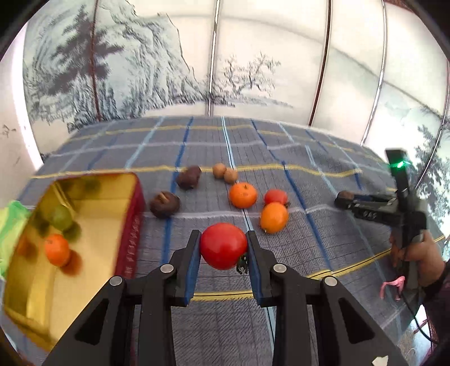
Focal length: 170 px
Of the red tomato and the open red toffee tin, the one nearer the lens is the red tomato.
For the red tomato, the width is 3cm.
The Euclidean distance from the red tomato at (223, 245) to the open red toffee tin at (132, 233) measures 12cm.
